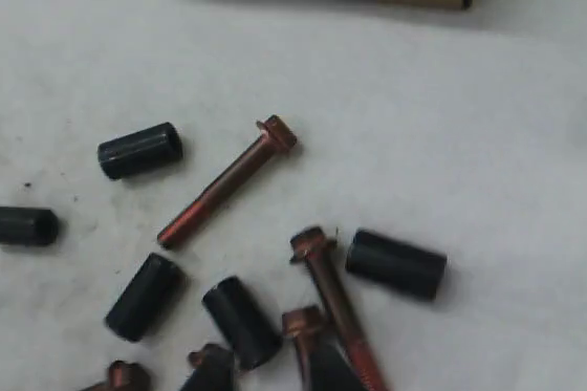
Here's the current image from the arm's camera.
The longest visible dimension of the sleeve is 3.7 cm.
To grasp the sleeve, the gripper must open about 1.8 cm.
